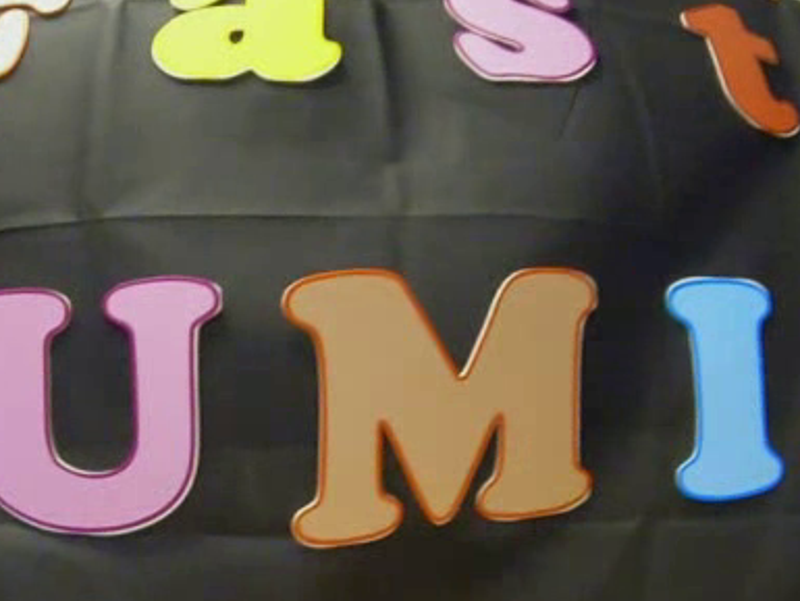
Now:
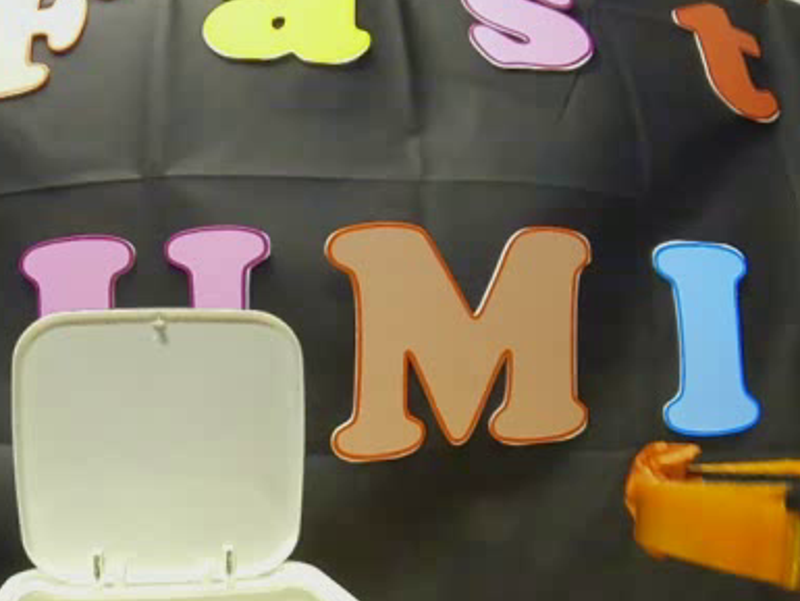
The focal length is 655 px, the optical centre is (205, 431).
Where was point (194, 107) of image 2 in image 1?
[140, 136]
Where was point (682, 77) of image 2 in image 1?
[694, 89]
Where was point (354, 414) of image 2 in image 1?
[318, 495]
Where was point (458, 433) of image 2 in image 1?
[441, 511]
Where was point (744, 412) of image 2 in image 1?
[767, 471]
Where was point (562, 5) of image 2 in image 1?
[558, 8]
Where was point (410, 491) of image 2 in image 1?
[383, 574]
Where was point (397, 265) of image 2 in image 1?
[368, 318]
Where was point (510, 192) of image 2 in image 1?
[501, 227]
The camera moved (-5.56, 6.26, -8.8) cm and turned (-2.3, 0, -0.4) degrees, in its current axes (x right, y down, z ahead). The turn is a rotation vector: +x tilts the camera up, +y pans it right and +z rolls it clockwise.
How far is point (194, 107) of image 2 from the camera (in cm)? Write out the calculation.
Match in image 1: (140, 136)
Lens distortion: too large to triangulate
Depth ≈ 72.0 cm
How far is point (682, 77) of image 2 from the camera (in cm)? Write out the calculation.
Match in image 1: (694, 89)
Lens distortion: too large to triangulate
Depth ≈ 58.0 cm
